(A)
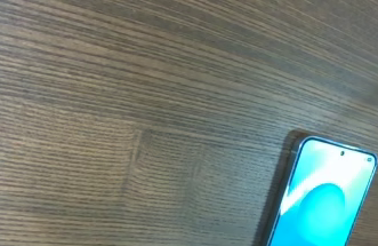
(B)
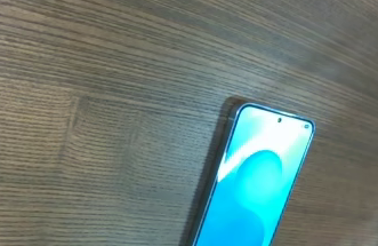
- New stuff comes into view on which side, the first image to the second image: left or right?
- right
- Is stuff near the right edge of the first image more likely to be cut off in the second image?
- no
